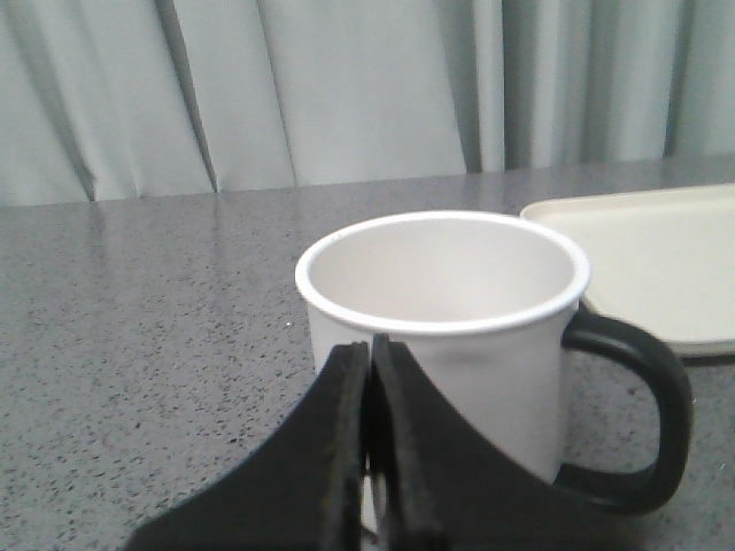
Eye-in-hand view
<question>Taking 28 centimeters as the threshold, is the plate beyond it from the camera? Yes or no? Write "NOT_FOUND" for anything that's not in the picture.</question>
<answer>Yes</answer>
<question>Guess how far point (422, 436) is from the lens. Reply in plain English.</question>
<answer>7.9 centimeters or so.</answer>
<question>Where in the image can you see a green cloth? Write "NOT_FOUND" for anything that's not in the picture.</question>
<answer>NOT_FOUND</answer>
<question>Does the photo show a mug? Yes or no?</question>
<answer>Yes</answer>
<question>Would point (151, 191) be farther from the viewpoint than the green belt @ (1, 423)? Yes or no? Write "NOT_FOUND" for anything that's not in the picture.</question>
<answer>NOT_FOUND</answer>
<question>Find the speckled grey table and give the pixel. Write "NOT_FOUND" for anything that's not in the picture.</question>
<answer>(139, 323)</answer>
